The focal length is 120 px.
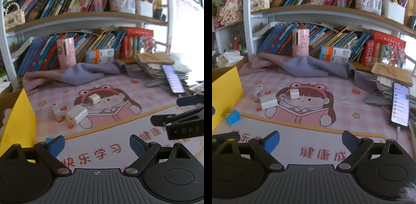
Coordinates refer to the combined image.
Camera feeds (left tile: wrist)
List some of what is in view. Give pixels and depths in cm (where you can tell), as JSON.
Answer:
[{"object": "small white cube", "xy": [94, 98], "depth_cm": 37.3}, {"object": "yellow box", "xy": [19, 124], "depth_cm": 19.8}, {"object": "pink plush", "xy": [6, 119]}, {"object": "small white-and-red box", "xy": [56, 111], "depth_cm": 31.4}, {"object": "white charger", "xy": [76, 116], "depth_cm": 30.3}]

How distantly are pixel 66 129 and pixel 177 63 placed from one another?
2.110 ft

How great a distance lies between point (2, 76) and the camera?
1.576 feet

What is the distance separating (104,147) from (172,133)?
0.570 feet

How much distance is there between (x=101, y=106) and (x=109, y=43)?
0.425 m

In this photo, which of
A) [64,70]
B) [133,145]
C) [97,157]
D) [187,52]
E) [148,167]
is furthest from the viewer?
[187,52]

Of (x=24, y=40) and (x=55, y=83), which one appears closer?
(x=55, y=83)

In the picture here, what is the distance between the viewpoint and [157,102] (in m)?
0.387

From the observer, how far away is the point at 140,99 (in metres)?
0.403

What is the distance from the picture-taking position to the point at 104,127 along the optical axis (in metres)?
0.305

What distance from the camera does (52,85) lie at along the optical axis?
490 mm

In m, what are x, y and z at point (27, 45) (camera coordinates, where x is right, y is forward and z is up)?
(-0.363, 0.438, 0.286)

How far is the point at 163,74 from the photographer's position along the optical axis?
18.85 inches

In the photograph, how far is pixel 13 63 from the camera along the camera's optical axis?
44.9cm

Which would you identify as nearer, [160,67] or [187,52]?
[160,67]

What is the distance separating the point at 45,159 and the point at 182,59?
124.2 cm

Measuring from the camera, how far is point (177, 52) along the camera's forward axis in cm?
100.4

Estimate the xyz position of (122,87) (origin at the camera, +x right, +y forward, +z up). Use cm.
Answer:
(8.3, 47.4, 5.9)
